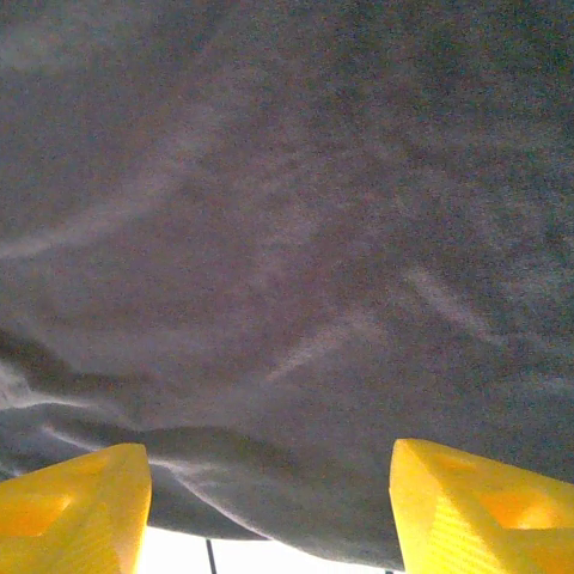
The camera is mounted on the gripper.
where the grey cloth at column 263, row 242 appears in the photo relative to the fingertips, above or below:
above
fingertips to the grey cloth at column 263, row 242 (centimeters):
13.5
